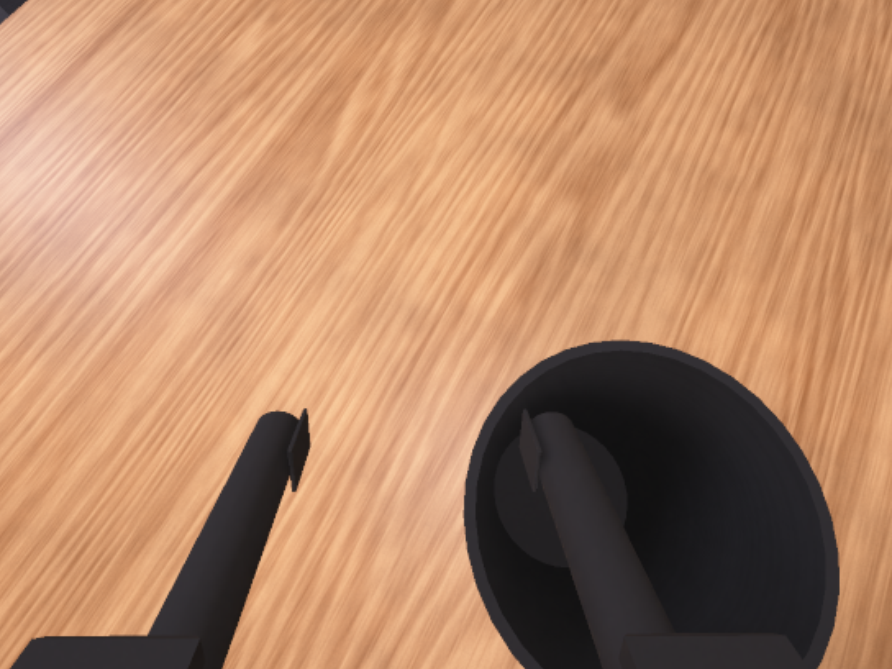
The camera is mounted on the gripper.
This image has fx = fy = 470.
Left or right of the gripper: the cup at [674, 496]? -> right
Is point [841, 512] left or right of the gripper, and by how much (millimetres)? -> right 179mm
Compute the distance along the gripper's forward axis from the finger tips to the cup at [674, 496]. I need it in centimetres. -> 3.7cm
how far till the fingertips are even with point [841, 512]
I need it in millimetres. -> 56mm
